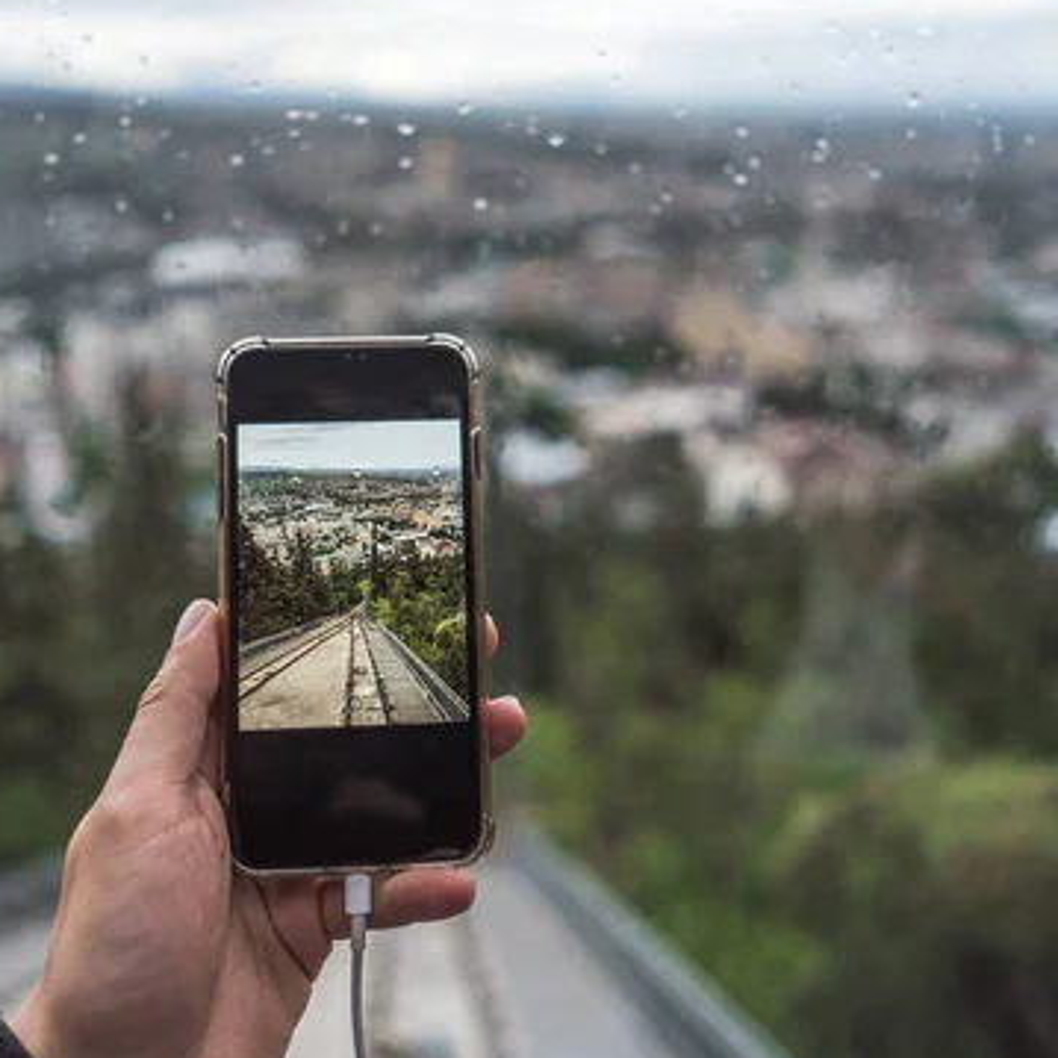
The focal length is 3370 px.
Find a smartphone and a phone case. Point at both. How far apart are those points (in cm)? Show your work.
Smartphone: pixel (355, 602), depth ≈ 92.3 cm
Phone case: pixel (475, 567), depth ≈ 92.2 cm
Difference across the image ≈ 3.5 cm
Depth difference = 92.3 − 92.2 = 0.1 cm
Total distance = √(difference across the image² + depth difference²) = √(3.5² + 0.1²) = 3.5 cm
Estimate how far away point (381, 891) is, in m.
0.912
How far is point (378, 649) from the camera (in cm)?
91.9
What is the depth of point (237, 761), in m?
0.908
